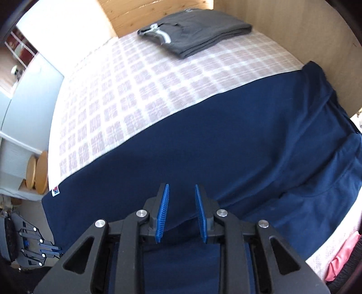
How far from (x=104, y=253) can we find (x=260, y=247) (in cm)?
8.5

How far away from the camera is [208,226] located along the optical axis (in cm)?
7.2

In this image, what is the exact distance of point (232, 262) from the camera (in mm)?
44

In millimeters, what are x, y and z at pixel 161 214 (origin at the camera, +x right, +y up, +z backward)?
(-13, -42, -84)

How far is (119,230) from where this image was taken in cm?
6.6

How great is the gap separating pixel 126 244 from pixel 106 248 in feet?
0.061

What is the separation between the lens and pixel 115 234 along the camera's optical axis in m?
0.063

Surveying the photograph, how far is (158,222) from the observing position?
0.076 m

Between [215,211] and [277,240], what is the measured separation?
46mm

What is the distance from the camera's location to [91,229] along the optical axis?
0.196 ft

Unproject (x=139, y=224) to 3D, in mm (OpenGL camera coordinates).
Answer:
(-25, -44, -72)

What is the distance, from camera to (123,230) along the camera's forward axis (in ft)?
0.206

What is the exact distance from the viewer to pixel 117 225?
2.74 inches

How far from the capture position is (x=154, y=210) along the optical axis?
0.083 meters

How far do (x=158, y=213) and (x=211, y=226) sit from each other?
0.034 meters

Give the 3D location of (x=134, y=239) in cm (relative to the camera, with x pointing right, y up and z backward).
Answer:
(-2.4, -4.6, -5.8)
